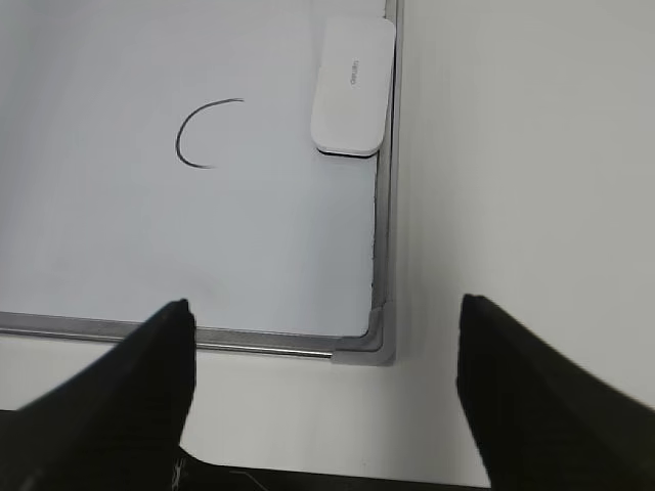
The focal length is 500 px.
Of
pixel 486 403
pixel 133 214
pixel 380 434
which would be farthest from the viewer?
pixel 133 214

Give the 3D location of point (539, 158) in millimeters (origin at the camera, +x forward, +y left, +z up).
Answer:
(433, -180, 59)

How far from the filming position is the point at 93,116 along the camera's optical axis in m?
0.456

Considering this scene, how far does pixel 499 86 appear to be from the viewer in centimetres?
45.9

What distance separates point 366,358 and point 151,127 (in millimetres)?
275

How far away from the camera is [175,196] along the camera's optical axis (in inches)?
16.80

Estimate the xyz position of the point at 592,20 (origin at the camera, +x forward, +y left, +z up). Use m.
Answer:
(0.479, -0.248, 0.195)

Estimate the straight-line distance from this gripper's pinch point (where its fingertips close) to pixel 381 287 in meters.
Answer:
0.273

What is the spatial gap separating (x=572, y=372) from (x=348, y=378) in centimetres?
30.7

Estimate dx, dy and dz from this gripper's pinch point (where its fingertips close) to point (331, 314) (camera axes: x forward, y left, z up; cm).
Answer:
(26.6, -0.2, -4.2)

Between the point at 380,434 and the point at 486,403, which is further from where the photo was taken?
the point at 380,434

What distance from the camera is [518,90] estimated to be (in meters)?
0.457

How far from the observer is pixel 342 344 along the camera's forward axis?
0.376 meters

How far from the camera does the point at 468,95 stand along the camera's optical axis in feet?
1.498

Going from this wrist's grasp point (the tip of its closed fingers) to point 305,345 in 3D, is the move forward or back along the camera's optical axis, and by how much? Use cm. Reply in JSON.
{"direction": "forward", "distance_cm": 25.6}

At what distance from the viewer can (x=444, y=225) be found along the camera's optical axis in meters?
0.415

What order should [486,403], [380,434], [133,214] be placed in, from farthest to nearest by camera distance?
[133,214] → [380,434] → [486,403]

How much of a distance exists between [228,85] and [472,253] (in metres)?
0.263

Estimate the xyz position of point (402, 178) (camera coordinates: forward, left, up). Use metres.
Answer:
(0.431, -0.063, 0.041)

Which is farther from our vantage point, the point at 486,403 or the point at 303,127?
the point at 303,127

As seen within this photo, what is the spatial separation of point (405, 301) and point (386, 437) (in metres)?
0.100

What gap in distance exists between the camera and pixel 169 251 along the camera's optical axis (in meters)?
0.411

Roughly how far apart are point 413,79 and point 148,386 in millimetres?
421

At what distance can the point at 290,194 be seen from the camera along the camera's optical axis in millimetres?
423

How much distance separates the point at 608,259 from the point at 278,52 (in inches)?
13.22

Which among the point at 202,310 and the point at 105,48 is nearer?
the point at 202,310

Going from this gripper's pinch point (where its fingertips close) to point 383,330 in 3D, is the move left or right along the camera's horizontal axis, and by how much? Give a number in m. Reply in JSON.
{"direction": "right", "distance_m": 0.041}
